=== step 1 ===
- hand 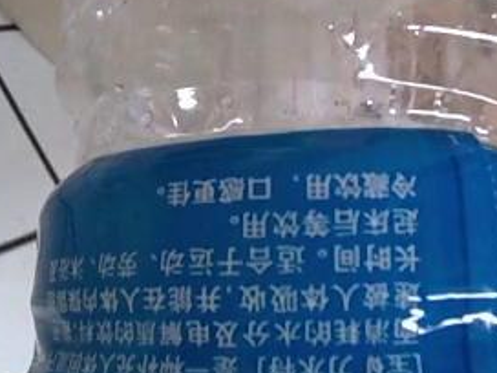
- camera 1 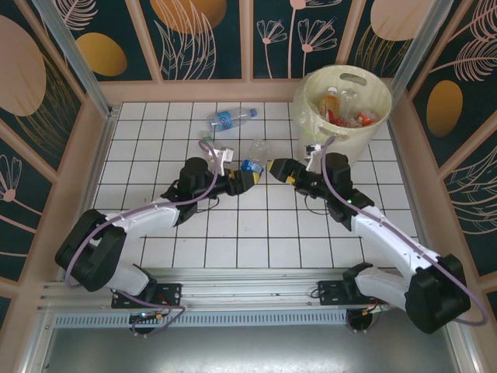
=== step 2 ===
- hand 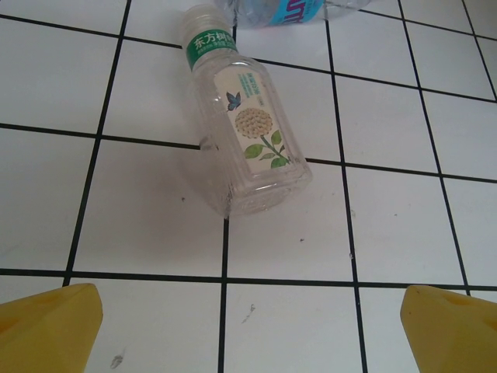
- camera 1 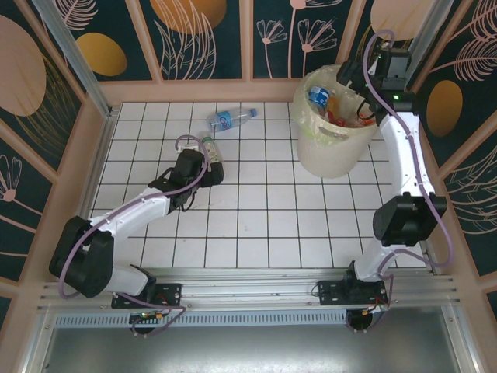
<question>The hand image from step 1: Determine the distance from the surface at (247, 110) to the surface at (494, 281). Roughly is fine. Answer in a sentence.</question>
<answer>distance from the surface at (247, 110) to the surface at (494, 281) is roughly 3 cm</answer>
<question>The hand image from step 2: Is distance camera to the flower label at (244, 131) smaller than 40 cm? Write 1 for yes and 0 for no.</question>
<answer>1</answer>
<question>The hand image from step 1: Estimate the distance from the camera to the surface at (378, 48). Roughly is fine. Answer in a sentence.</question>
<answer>Judging by eye, the surface at (378, 48) is 7 cm from the camera.</answer>
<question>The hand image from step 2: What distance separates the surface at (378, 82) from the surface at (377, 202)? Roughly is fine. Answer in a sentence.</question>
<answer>Between the surface at (378, 82) and the surface at (377, 202), the distance is 13 cm.</answer>
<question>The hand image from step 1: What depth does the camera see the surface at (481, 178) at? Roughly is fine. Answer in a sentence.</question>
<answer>The camera sees the surface at (481, 178) at a depth of 6 cm.</answer>
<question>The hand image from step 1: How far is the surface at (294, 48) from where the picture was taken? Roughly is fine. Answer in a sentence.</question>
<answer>The distance between the lens and the surface at (294, 48) is 7 cm.</answer>
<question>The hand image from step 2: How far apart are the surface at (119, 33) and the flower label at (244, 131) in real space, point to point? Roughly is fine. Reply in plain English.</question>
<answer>Straight-line distance, the surface at (119, 33) to the flower label at (244, 131): 17 cm.</answer>
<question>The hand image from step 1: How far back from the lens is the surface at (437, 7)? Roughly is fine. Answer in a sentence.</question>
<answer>From the lens, the surface at (437, 7) is about 7 cm away.</answer>
